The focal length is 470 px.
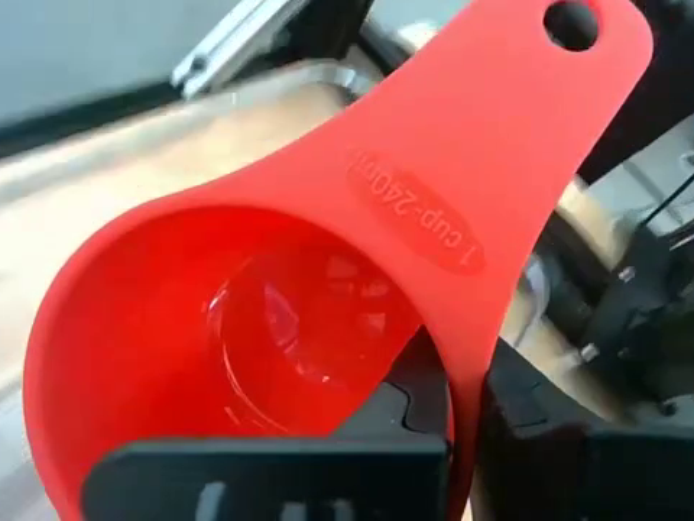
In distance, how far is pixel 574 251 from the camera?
382mm

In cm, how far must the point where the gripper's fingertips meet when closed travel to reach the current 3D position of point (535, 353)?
26.3

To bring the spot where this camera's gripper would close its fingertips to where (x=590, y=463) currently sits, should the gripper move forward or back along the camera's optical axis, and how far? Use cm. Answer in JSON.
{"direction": "back", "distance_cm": 6.9}

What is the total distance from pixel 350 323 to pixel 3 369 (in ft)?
0.547

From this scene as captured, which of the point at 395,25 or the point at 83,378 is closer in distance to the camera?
the point at 83,378

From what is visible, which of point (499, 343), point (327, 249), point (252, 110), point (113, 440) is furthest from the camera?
point (252, 110)

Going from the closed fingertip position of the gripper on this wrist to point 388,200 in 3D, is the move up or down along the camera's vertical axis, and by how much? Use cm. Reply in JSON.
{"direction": "up", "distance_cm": 3.1}

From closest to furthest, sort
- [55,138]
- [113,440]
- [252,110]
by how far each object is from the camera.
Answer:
[113,440] < [55,138] < [252,110]

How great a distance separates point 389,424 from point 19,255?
23.7 centimetres

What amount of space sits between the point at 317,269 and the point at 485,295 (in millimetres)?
61

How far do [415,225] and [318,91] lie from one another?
12.16 inches

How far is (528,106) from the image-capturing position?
10.1 cm

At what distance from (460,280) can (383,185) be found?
0.078 ft

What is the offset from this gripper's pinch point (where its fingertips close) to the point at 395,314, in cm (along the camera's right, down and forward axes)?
(-0.8, -0.4, 2.5)

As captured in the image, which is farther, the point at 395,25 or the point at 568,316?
the point at 395,25

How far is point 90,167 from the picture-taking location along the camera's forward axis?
270mm

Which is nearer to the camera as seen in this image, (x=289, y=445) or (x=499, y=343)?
(x=289, y=445)

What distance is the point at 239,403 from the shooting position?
0.449 feet

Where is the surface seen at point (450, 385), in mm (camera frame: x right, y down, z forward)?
(18, 22, 80)

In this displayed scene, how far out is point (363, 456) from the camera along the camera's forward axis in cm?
3.5

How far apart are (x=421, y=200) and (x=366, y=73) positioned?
0.320 m

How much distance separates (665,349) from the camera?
1.021ft

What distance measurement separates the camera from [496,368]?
0.078 metres

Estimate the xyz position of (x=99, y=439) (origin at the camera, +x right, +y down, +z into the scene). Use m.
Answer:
(-0.055, 0.040, 0.110)

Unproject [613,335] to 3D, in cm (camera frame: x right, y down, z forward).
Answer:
(20.5, 5.7, 34.1)

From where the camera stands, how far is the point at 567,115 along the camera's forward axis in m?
0.101

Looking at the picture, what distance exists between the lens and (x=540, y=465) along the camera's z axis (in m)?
0.049
